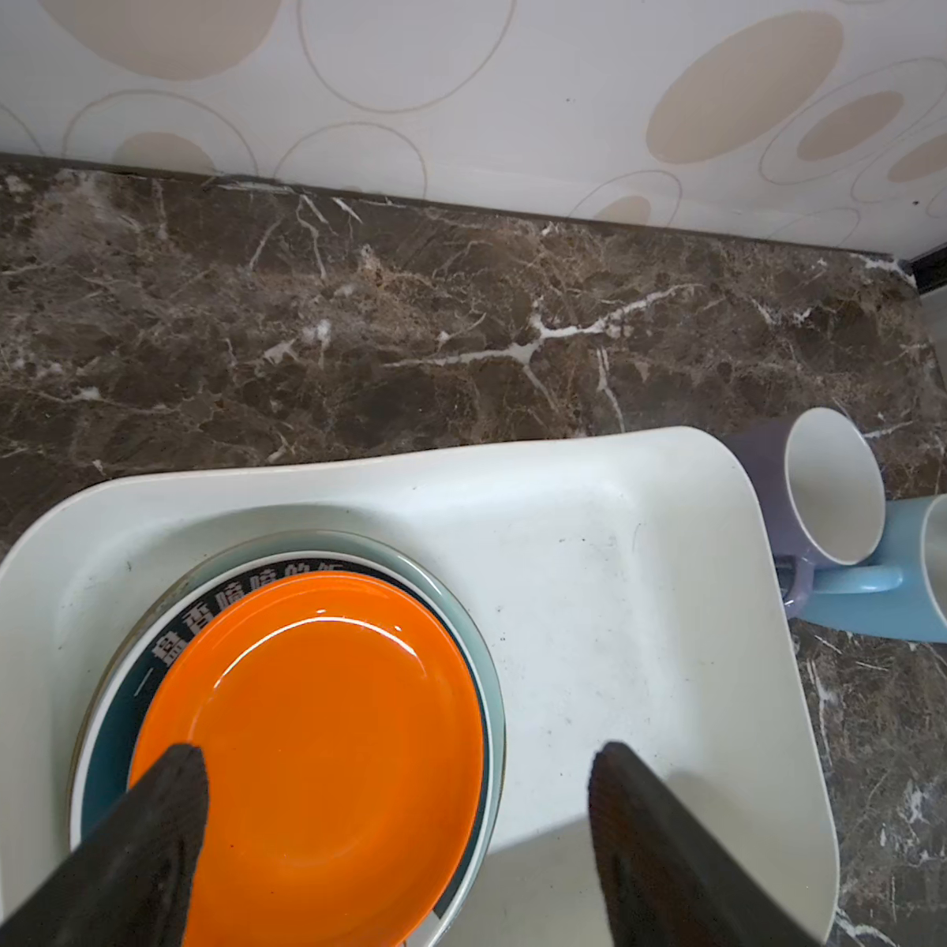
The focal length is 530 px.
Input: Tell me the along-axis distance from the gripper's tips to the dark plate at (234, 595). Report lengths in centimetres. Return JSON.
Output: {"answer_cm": 12.4}
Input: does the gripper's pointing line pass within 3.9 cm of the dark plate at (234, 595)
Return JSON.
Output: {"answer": false}
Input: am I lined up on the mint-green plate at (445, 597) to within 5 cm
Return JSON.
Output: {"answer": false}
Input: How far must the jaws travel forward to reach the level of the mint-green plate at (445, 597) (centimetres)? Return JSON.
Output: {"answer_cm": 16.1}
